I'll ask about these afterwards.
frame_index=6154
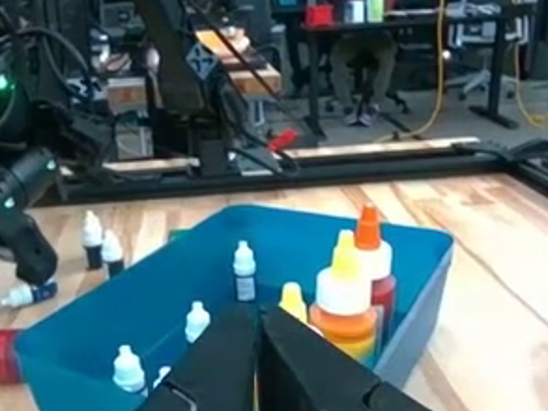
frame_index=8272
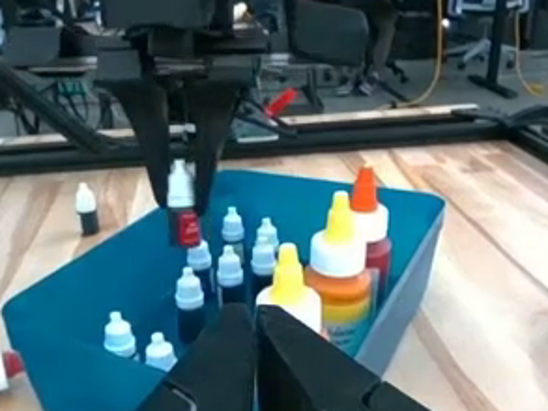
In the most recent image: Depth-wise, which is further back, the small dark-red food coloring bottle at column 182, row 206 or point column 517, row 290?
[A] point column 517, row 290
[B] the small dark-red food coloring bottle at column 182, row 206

A

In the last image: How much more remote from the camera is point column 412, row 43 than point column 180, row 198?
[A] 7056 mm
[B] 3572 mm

B

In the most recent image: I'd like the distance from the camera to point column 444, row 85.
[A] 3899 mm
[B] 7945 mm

A

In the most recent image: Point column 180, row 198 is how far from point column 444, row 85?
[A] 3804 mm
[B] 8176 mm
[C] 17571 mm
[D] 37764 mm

A

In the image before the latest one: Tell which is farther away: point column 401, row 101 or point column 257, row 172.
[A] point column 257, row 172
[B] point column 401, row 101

B

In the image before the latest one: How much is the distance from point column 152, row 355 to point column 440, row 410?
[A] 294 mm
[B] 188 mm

B

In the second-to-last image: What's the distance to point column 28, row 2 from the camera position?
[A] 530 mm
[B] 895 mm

A

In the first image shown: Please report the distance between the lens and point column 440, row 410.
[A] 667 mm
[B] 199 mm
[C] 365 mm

C

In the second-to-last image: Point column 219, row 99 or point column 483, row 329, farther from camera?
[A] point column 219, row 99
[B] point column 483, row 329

A

